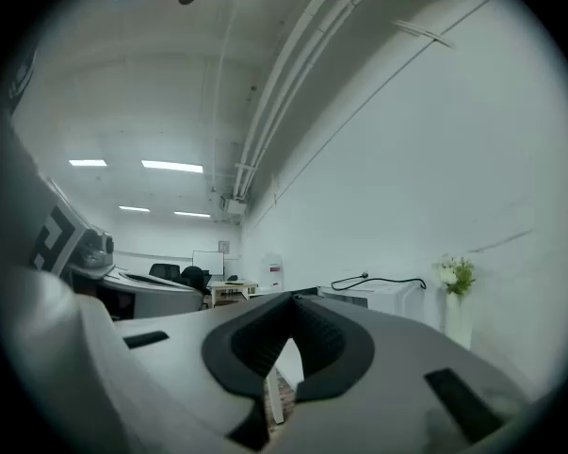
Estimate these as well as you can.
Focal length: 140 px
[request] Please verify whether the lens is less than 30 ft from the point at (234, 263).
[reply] Yes.
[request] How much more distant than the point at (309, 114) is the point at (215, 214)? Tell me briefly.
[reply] Looks like 13.1 ft.
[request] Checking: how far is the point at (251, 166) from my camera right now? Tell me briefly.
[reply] Approximately 7.7 ft.
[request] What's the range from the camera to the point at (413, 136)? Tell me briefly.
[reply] About 1.7 ft from the camera.
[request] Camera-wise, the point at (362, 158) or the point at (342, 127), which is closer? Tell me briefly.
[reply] Closer: the point at (362, 158)
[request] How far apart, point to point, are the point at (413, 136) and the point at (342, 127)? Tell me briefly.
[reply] Roughly 2.1 ft in a straight line.
